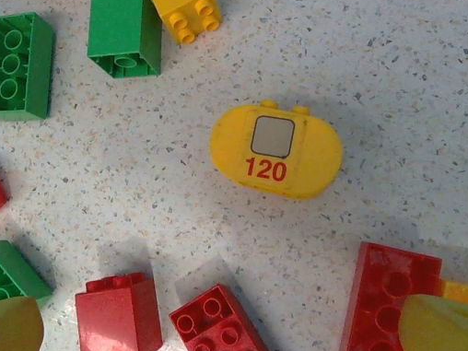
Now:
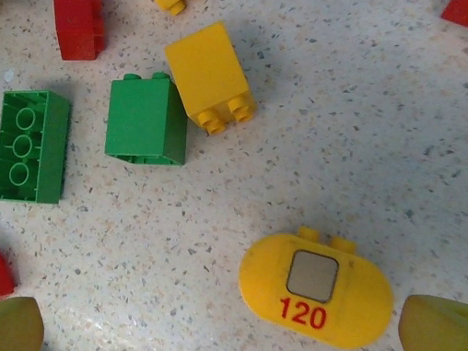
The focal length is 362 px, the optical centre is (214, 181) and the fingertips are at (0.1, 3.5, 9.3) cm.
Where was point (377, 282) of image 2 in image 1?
[328, 135]
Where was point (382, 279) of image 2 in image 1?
[332, 132]
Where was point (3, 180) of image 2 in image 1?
out of view
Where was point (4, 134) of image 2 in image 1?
out of view
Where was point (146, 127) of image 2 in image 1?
[123, 29]
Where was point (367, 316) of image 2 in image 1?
[320, 165]
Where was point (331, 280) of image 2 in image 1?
[288, 138]
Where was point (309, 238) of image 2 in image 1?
[269, 106]
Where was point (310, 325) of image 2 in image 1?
[273, 178]
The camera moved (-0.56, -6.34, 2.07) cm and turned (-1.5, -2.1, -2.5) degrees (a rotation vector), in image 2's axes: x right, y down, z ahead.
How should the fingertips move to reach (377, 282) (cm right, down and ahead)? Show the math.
Match in image 1: (328, 135)
Lens distortion: small
Corrected for the turn = (328, 135) rotated by (1.5, 2.1, 2.5) degrees = (345, 130)
Parallax in y = 130 − 282 = -152 px
Pixels from centre = 130 − 181 = -51 px
Depth = (focal length × move down − pixels from centre × move ahead) ÷ parallax = (362 × (-6.34) − (-51) × 2.07) ÷ (-152) = (-2295.08 − (-105.57)) ÷ (-152) = -2189.51 ÷ (-152) = 14.4 cm
Right of the camera = (x − centre x) × depth ÷ focal length = (377 − 214) × 14.4 ÷ 362 = 6.5 cm
Down from the camera = (y − centre y) × depth ÷ focal length = (282 − 181) × 14.4 ÷ 362 = 4.0 cm
From the fingertips = (right, down, depth) − fingertips = (6.5, 4.0, 14.4) − (0.1, 3.5, 9.3) = (6.4, 0.5, 5.1) cm
Is that point where the fingertips would close? no
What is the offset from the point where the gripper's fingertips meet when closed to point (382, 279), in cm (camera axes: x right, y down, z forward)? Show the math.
Match in image 1: (332, 132)
Lens distortion: small
Corrected for the turn = (332, 132) rotated by (1.5, 2.1, 2.5) degrees = (350, 127)
Parallax in y = 127 − 279 = -152 px
Pixels from centre = 127 − 181 = -54 px
Depth = (focal length × move down − pixels from centre × move ahead) ÷ parallax = (362 × (-6.34) − (-54) × 2.07) ÷ (-152) = (-2295.08 − (-111.78)) ÷ (-152) = -2183.3 ÷ (-152) = 14.4 cm
Right of the camera = (x − centre x) × depth ÷ focal length = (382 − 214) × 14.4 ÷ 362 = 6.7 cm
Down from the camera = (y − centre y) × depth ÷ focal length = (279 − 181) × 14.4 ÷ 362 = 3.9 cm
From the fingertips = (right, down, depth) − fingertips = (6.7, 3.9, 14.4) − (0.1, 3.5, 9.3) = (6.6, 0.4, 5.1) cm
Is that point where the fingertips would close? no
